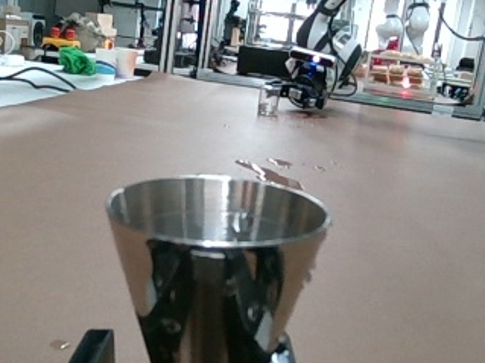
[request] please estimate depth for the steel jigger at pixel 215,275
In cm, please.
[reply] Around 10.6 cm.
[request] Is the camera closer to the point at 256,126 than to the point at 248,169?
[reply] no
[request] farther from camera: the point at 216,145 or the point at 266,126?
[reply] I'd go with the point at 266,126.
[request] Is it the point at 290,269 or the point at 47,202 that's closer to the camera?
[reply] the point at 290,269
